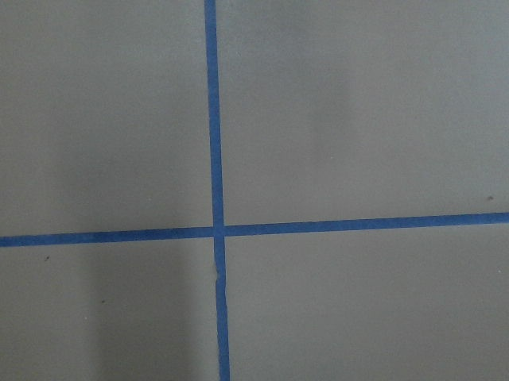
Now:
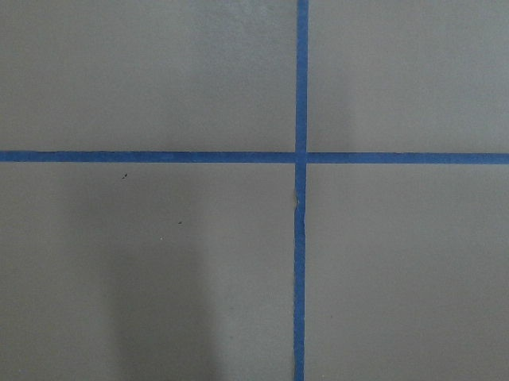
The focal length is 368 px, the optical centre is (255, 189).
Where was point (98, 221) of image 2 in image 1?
[23, 303]
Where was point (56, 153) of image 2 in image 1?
out of view
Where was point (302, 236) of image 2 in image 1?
[224, 308]
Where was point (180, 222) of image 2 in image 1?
[102, 301]
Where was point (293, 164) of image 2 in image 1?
[211, 238]
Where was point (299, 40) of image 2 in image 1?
[210, 119]
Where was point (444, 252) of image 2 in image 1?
[364, 316]
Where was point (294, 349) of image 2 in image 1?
out of view
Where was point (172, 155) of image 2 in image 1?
[93, 235]
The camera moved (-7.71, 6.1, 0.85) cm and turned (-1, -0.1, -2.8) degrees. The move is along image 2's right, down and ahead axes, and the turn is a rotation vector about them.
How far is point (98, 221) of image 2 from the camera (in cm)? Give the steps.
Same point in image 1: (23, 303)
Lens distortion: small
With the camera's turn undone = (23, 303) rotated by (1, 0.1, 2.8) degrees = (20, 285)
Parallax in x = 20 - 98 = -78 px
Pixels from centre = 20 - 255 = -235 px
Depth = (focal length * move right - pixels from centre * move ahead) / parallax = (368 * (-7.71) - (-235) * 0.85) / (-78) = (-2837.28 - (-199.75)) / (-78) = -2637.53 / (-78) = 33.8 cm
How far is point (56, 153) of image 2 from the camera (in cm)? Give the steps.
Same point in image 1: out of view, so can't triangulate
Depth ~ 33.1 cm
